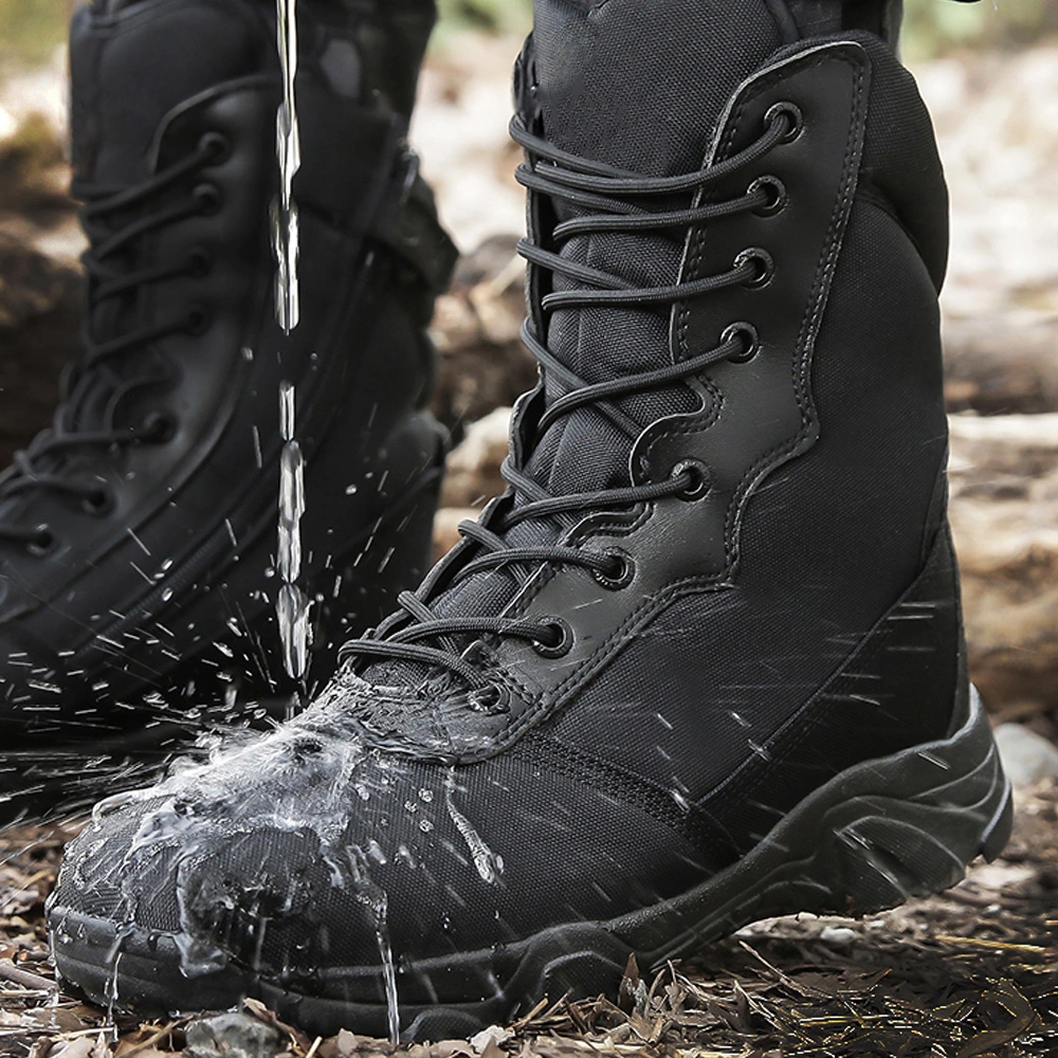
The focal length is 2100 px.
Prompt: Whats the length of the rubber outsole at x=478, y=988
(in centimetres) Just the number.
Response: 27.7

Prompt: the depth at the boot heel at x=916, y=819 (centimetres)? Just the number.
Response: 65.4

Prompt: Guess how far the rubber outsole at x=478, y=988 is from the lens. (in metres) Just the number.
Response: 0.572

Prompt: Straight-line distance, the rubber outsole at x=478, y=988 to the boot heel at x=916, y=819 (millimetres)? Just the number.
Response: 161

